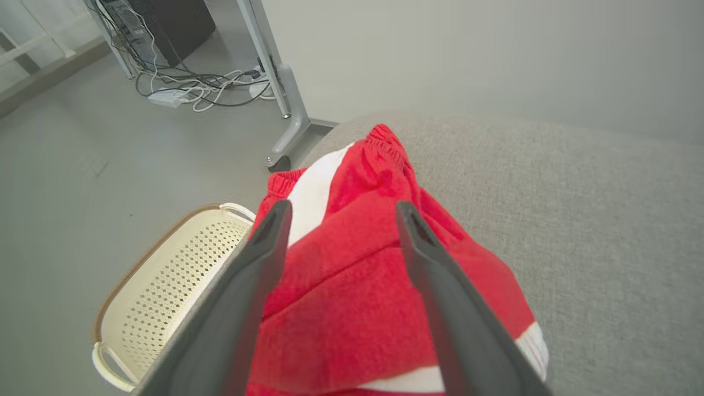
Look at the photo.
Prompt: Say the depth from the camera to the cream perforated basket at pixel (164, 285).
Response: Approximately 51.4 centimeters

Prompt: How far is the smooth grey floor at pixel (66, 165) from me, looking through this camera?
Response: Approximately 108.3 centimeters

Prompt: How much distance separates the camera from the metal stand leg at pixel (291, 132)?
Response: Approximately 79.5 centimeters

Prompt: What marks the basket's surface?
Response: Rows of small holes

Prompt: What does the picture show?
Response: Two dark gripper fingers are over a red and white piece of clothing on a grey fabric surface, with a basket and tangled cables on the floor nearby.

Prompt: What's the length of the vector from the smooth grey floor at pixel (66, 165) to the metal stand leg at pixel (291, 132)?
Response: Approximately 107.5 centimeters

